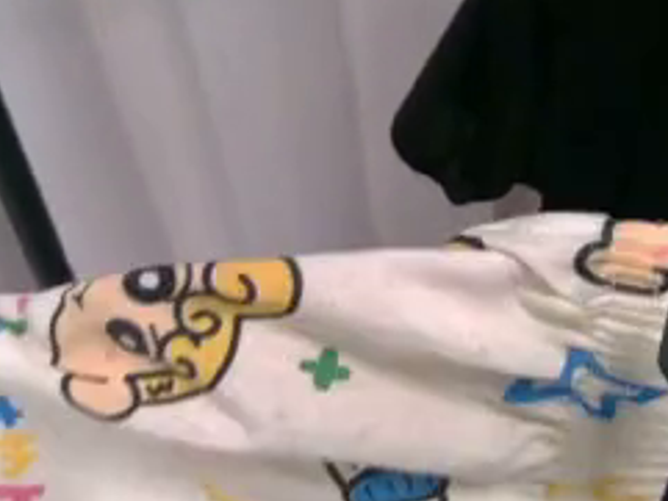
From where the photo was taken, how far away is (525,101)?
689 mm

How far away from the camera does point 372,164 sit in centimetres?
101.6

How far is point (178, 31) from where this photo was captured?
83.9 cm

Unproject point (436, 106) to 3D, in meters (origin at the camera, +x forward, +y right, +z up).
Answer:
(0.725, 0.078, 0.111)

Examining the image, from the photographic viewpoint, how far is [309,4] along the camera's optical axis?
86.5cm

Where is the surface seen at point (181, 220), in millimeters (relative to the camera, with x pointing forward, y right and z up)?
(982, -169, 32)

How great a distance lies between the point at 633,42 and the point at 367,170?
1.415 ft

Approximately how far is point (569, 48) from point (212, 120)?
1.262 feet

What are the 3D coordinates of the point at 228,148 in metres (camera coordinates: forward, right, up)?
(0.936, -0.111, 0.104)

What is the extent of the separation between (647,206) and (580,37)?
13.2 cm

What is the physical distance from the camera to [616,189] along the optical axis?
69.9cm

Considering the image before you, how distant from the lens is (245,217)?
1001 mm

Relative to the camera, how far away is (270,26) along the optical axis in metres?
0.865

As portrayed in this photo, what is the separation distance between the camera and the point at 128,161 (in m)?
0.918

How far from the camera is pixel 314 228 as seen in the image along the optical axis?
41.07 inches

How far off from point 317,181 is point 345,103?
0.320 ft
